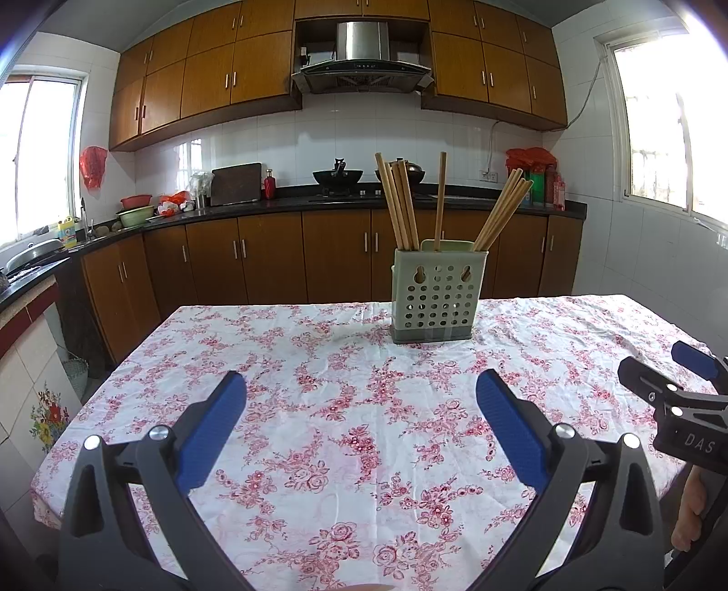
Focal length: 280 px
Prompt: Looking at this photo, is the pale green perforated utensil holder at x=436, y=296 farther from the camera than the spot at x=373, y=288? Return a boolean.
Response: false

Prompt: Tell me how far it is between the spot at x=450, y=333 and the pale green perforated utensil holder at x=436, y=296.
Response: about 0.07 m

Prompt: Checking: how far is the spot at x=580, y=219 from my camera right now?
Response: about 1.52 m

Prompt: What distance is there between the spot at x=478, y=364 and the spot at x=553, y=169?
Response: about 2.21 m

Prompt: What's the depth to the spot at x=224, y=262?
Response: about 1.56 m

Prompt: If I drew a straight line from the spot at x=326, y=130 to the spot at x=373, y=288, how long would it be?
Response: about 1.24 m

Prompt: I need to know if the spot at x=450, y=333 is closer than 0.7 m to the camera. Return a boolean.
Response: true

